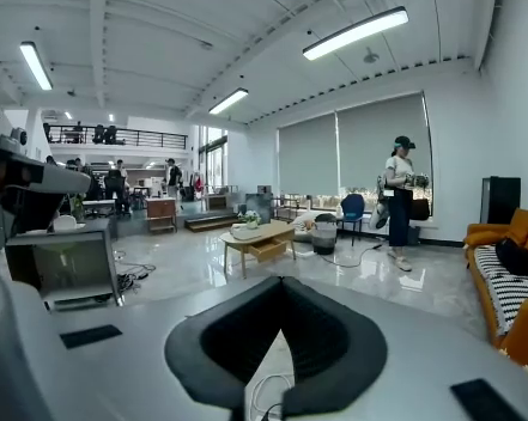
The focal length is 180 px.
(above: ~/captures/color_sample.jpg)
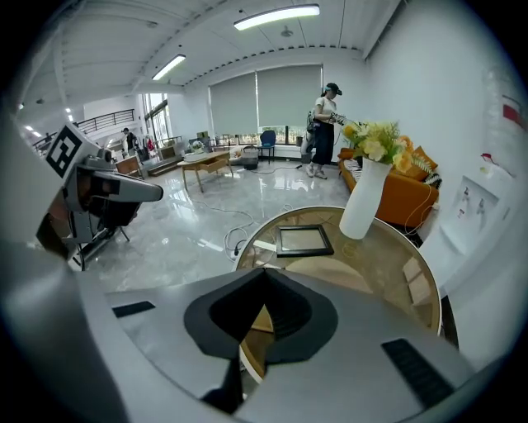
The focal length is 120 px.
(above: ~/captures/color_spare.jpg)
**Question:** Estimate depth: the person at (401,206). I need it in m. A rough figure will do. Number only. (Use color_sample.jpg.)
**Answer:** 1.7

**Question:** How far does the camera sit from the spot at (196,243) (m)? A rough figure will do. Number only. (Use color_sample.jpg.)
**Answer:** 3.2

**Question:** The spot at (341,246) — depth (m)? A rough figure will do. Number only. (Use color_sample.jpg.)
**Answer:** 2.7

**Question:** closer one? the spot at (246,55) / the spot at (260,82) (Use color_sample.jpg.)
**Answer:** spot at (246,55)

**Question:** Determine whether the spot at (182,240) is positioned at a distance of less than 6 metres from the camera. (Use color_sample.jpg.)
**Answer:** yes

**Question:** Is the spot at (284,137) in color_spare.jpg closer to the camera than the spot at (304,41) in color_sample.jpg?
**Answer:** no

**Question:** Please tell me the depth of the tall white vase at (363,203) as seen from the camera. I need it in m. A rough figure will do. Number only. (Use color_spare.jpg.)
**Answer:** 0.3

